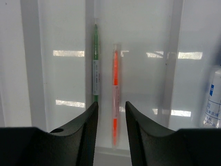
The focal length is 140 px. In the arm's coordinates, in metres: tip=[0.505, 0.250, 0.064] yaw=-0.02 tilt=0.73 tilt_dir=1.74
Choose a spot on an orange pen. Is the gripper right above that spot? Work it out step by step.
Orange pen: at (115, 79)
Where the gripper would land: (116, 93)
Offset right in the image ~ -0.002 m
Offset up in the image ~ 0.019 m
Image right, in the arm's axes = (cos(yaw), sin(yaw)) = (cos(-0.02), sin(-0.02)) = (1.000, -0.020)
Image up, in the arm's axes = (-sin(yaw), cos(yaw)) = (0.020, 1.000)
Move = offset right * image right + offset up * image up = -0.002 * (1.000, -0.020) + 0.019 * (0.020, 1.000) = (-0.002, 0.019) m
Goal = tip + move = (0.505, 0.250) + (-0.002, 0.019) = (0.503, 0.269) m
Distance to move = sqrt((-0.002)**2 + 0.019**2) = 0.019 m
Lined up (within 0.02 m)? 0.019 < 0.02, so yes
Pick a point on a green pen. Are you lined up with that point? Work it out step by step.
Green pen: at (96, 69)
Where the gripper would land: (116, 93)
Offset right in the image ~ -0.028 m
Offset up in the image ~ 0.033 m
Image right, in the arm's axes = (cos(yaw), sin(yaw)) = (cos(-0.02), sin(-0.02)) = (1.000, -0.020)
Image up, in the arm's axes = (-sin(yaw), cos(yaw)) = (0.020, 1.000)
Move = offset right * image right + offset up * image up = -0.028 * (1.000, -0.020) + 0.033 * (0.020, 1.000) = (-0.027, 0.034) m
Goal = tip + move = (0.505, 0.250) + (-0.027, 0.034) = (0.478, 0.284) m
Distance to move = sqrt((-0.027)**2 + 0.034**2) = 0.043 m
Lined up (within 0.02 m)? 0.043 >= 0.02, so no
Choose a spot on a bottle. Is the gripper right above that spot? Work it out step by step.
Bottle: at (212, 100)
Where the gripper would land: (116, 93)
Offset right in the image ~ 0.120 m
Offset up in the image ~ -0.004 m
Image right, in the arm's axes = (cos(yaw), sin(yaw)) = (cos(-0.02), sin(-0.02)) = (1.000, -0.020)
Image up, in the arm's axes = (-sin(yaw), cos(yaw)) = (0.020, 1.000)
Move = offset right * image right + offset up * image up = 0.120 * (1.000, -0.020) + (-0.004) * (0.020, 1.000) = (0.120, -0.006) m
Goal = tip + move = (0.505, 0.250) + (0.120, -0.006) = (0.625, 0.244) m
Distance to move = sqrt(0.120**2 + (-0.006)**2) = 0.120 m
Lined up (within 0.02 m)? 0.120 >= 0.02, so no
